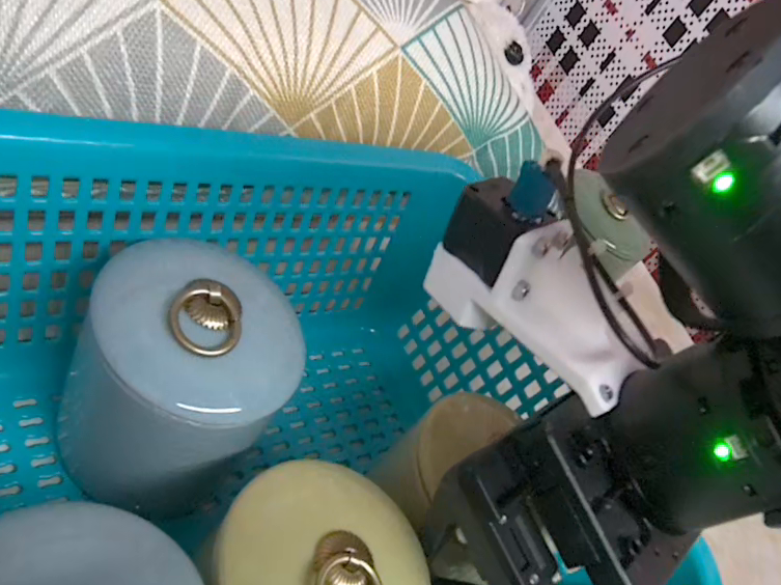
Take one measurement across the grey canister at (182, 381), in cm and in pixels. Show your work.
Actual size ≈ 7.4 cm
Endpoints: (74, 349), (277, 410)
Size in pixels = √((277 - 74)² + (410 - 349)²) = 212 px
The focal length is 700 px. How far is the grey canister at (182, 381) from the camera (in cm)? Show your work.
Depth = focal length × actual size / size in pixels = 700 × 7.4 / 212 = 24.4 cm
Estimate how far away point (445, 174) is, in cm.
37.8
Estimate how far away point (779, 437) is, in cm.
20.0
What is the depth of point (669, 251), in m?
0.175
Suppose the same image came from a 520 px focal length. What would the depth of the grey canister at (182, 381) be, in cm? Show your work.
Depth = focal length × actual size / size in pixels = 520 × 7.4 / 212 = 18.2 cm
